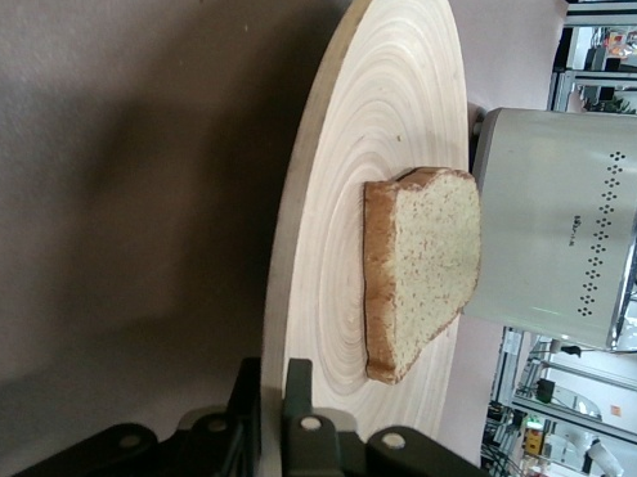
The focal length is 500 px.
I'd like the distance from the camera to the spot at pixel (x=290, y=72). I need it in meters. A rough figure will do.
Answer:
~0.22 m
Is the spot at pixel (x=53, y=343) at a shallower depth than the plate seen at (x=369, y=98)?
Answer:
yes
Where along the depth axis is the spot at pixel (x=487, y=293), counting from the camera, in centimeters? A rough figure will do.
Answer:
~54 cm
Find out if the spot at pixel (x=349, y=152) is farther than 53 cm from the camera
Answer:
no
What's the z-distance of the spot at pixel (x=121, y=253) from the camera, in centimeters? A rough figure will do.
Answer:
~16 cm
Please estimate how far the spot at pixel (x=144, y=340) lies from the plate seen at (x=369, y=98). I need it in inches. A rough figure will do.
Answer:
~6 in
